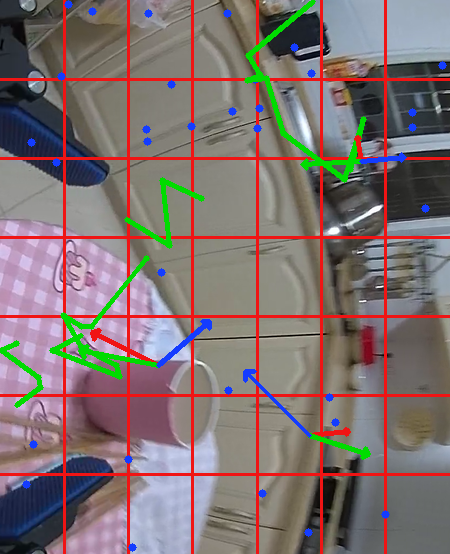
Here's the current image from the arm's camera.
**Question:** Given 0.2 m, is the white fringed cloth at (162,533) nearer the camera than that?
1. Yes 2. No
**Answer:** 2.

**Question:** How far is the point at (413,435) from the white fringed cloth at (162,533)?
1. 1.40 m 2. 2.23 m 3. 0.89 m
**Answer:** 1.

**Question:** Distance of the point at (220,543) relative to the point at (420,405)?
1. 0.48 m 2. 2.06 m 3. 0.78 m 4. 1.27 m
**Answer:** 4.

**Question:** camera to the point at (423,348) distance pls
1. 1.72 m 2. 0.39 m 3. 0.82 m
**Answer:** 1.

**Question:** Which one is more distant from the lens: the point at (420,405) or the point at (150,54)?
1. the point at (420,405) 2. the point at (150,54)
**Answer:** 1.

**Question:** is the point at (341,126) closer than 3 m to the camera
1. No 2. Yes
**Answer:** 2.

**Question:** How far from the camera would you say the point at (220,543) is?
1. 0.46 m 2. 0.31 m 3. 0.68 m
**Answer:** 3.

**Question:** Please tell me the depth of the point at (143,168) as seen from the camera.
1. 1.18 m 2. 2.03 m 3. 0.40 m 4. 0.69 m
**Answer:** 1.

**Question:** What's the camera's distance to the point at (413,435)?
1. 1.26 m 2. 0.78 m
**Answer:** 1.

